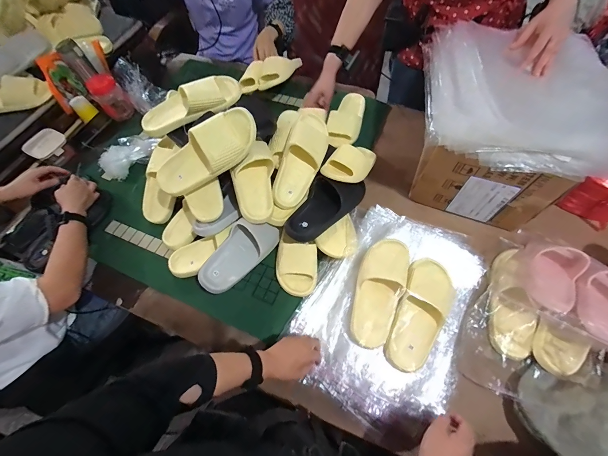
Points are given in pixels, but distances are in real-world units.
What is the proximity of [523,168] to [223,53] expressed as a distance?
46.47 inches

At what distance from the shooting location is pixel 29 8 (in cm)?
91.6

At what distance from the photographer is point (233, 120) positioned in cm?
63.8

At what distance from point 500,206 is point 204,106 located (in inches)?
29.39

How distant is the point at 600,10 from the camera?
1.492 m

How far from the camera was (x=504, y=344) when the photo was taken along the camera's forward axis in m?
0.607

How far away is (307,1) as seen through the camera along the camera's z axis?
46.16 inches

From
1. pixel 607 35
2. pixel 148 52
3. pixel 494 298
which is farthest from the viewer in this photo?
pixel 607 35

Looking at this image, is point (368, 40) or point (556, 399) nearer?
point (556, 399)

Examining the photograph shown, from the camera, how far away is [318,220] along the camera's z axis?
0.703 metres

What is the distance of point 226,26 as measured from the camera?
1.119 metres

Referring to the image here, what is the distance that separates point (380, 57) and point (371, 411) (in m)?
1.220

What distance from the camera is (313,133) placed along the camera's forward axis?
0.748m

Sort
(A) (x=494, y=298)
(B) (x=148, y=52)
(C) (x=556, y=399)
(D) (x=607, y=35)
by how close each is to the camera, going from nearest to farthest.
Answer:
1. (C) (x=556, y=399)
2. (A) (x=494, y=298)
3. (B) (x=148, y=52)
4. (D) (x=607, y=35)

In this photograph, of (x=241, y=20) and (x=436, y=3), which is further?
(x=241, y=20)

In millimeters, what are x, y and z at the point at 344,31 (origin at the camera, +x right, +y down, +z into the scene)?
(117, -563, 823)

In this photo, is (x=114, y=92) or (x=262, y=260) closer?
(x=262, y=260)

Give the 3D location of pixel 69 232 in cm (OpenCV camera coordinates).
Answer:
(-56.1, 1.2, 68.8)

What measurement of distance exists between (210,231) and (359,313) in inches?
15.66

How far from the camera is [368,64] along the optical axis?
1191 mm

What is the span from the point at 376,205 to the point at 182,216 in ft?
1.747

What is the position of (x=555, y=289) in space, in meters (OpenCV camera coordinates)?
(0.503, 0.124, 0.576)

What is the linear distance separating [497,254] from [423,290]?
0.243 m
